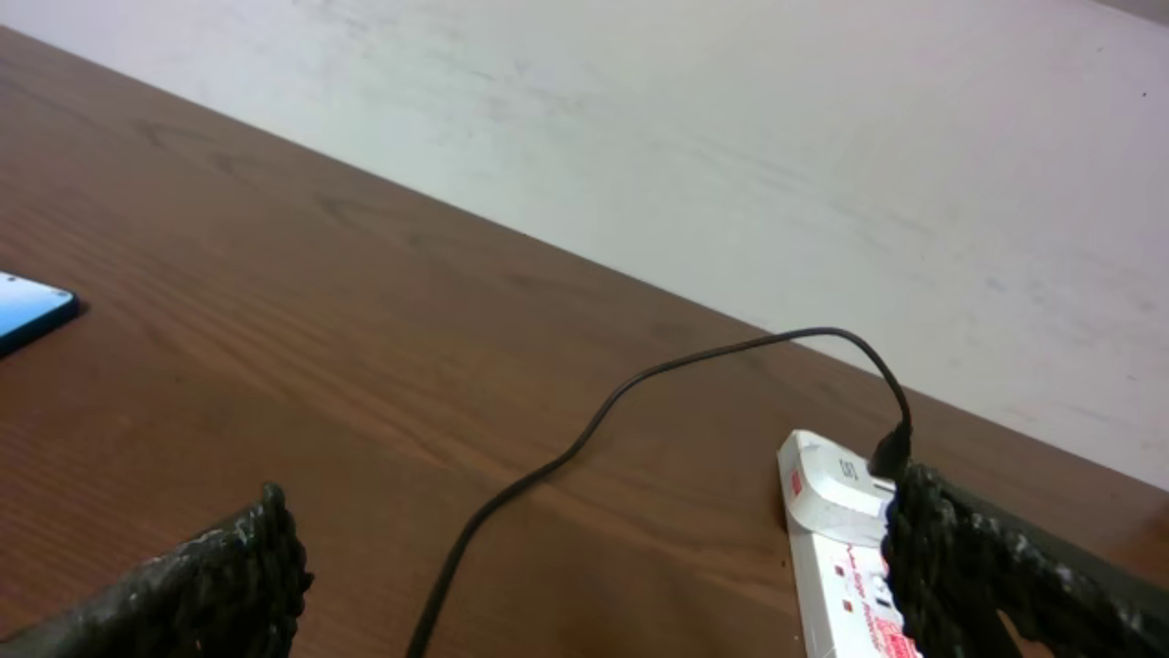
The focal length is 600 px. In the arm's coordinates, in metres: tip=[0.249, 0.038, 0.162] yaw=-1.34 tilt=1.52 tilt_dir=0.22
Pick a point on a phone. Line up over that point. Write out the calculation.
Phone: pixel (39, 307)
Spot straight below the gripper: below the image
Error right in the image: about -0.259 m
Error up in the image: about 0.213 m
Image right, in the arm's axes = (cos(yaw), sin(yaw)) = (cos(-1.34), sin(-1.34)) = (0.229, -0.973)
Image up, in the arm's axes = (-sin(yaw), cos(yaw)) = (0.973, 0.229)
Move = error right * image right + error up * image up = -0.259 * (0.229, -0.973) + 0.213 * (0.973, 0.229) = (0.148, 0.301) m
Target = tip + move = (0.249, 0.038) + (0.148, 0.301) = (0.397, 0.339) m
Distance to move = sqrt(0.148^2 + 0.301^2) = 0.335 m
Lined up before the move (within 0.02 m)? 0.335 >= 0.02, so no
